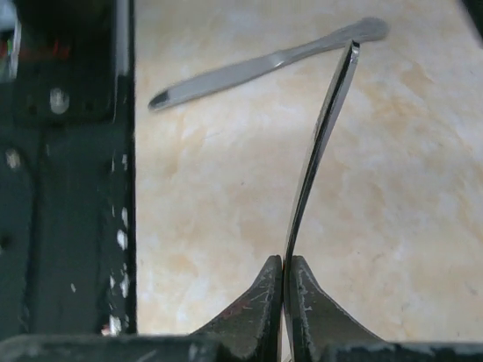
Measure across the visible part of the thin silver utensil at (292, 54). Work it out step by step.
Real size ≈ 22.9 cm
Edges: (151, 100), (386, 24)
Size in the image = √((386 − 151)² + (100 − 24)²) = 247 px
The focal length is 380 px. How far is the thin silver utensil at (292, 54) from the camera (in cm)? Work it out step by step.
Depth = focal length × real size / size in the image = 380 × 22.9 / 247 = 35.2 cm
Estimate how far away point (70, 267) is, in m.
0.250
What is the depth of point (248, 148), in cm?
29.9
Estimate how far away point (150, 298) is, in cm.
25.0
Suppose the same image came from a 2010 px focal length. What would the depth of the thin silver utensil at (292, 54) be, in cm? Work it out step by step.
Depth = focal length × real size / size in the image = 2010 × 22.9 / 247 = 186.4 cm
